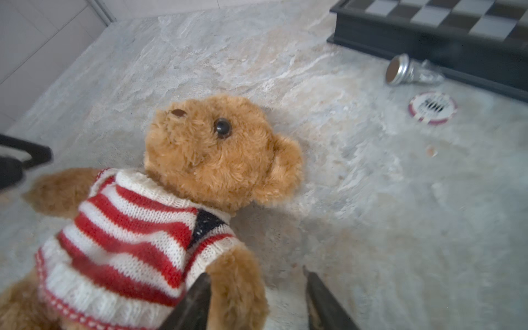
Prompt: In the image from the wrist camera, what shift lines the gripper up on the teddy bear @ (x=149, y=233)? [mm] Just the number. Positive means right and up.
Response: (-66, 4)

Prompt: In the image from the wrist camera, what shift lines the gripper up on the poker chip @ (x=431, y=107)? [mm] Just the number. Positive means right and up.
Response: (192, 62)

Prompt: In the image from the wrist camera, what shift lines the gripper up on the chessboard @ (x=477, y=15)? [mm] Just the number. Positive means right and up.
Response: (232, 141)

Prompt: Is the gripper lined up with the red-and-white striped sweater @ (x=120, y=265) to within 30 millimetres?
Response: No

Prompt: How far into the scene is the teddy bear @ (x=149, y=233), counting from the camera? [mm] Just the number.
Response: 120

